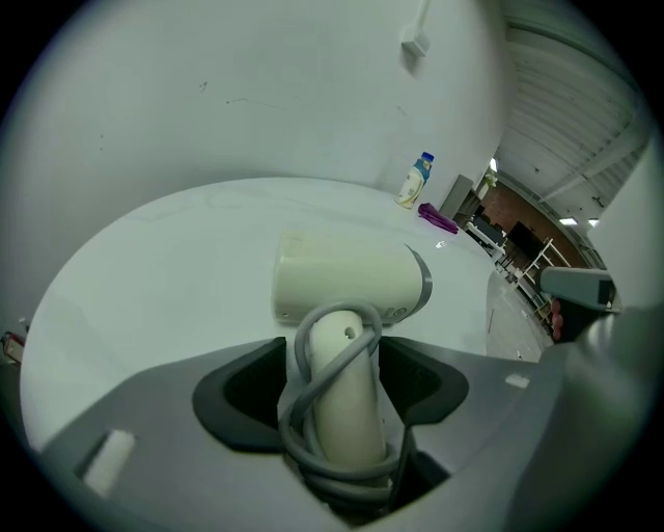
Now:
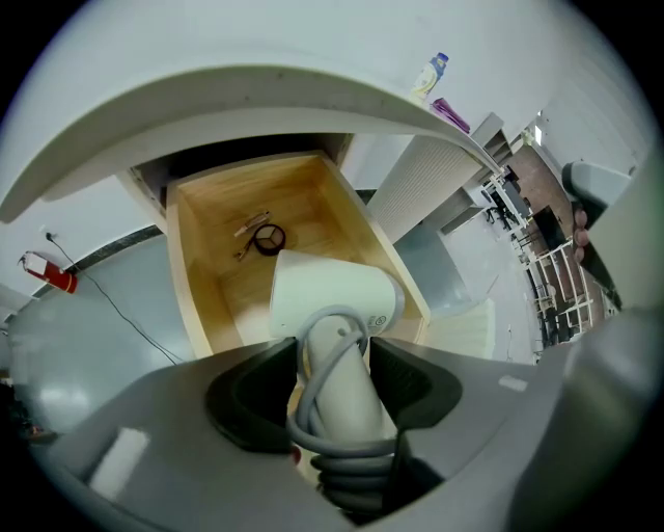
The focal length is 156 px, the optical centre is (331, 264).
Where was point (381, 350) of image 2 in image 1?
on the gripper
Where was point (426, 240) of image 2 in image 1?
hidden
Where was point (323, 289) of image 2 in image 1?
moved
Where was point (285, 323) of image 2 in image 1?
moved
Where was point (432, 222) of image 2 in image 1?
hidden
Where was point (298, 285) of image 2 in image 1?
moved
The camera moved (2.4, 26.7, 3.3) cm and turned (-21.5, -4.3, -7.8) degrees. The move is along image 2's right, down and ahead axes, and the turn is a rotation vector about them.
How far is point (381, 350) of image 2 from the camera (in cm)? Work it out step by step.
Same point in image 1: it moves with the camera, so can't triangulate
Depth ≈ 7.8 cm
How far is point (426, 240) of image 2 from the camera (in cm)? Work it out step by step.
Same point in image 1: hidden, so can't triangulate
Depth ≈ 122.9 cm
